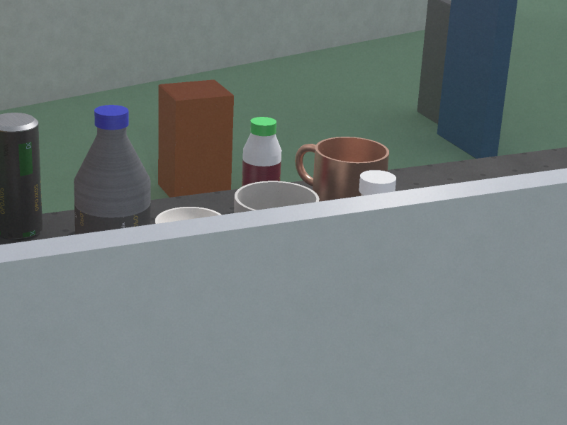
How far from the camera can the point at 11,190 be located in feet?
4.116

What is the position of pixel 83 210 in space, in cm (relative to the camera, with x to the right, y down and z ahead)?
(-17.9, -0.2, 103.6)

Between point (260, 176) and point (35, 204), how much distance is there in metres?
0.257

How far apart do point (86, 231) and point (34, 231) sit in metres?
0.263

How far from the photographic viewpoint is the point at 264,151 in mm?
1331

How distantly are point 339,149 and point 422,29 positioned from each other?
183.24 inches

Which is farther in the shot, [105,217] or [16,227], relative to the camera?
[16,227]

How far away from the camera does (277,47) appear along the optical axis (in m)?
5.341

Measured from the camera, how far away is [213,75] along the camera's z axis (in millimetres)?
5064

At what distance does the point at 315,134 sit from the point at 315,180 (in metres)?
3.054

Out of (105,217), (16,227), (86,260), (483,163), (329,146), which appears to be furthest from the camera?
(483,163)

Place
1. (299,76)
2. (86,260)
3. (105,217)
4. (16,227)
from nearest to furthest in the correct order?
(86,260)
(105,217)
(16,227)
(299,76)

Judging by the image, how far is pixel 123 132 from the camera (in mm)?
1027

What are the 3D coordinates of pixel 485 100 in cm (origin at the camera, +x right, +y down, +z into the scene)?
(72.7, -40.3, 415.5)

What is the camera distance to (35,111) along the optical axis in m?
4.518

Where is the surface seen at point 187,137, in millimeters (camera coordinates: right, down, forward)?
(-305, -238, 3679)

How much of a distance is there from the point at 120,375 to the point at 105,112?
0.442m

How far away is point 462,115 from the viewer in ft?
14.136

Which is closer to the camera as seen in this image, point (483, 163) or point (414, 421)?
point (414, 421)

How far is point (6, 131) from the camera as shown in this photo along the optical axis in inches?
48.32

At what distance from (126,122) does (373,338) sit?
42.1cm

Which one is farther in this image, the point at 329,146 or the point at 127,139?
the point at 329,146

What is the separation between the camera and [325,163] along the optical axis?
1.356m
